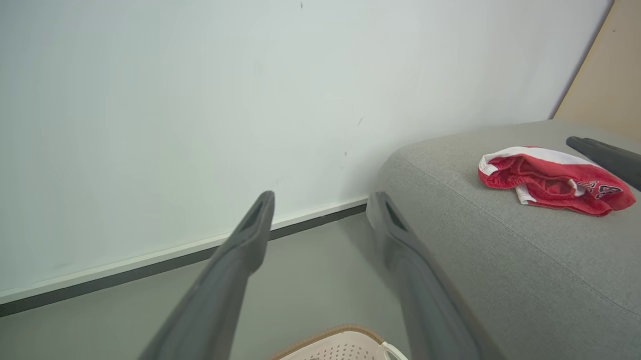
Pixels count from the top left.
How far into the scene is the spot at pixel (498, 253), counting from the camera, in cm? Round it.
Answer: 40 centimetres.
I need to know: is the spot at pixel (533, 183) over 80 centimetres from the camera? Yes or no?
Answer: No.
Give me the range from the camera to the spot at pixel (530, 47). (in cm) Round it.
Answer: 81 centimetres.
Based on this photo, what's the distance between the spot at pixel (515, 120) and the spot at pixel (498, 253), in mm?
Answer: 938 millimetres.
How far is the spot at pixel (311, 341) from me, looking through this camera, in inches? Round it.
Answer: 15 inches.
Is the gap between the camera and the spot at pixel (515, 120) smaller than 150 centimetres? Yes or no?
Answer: Yes.
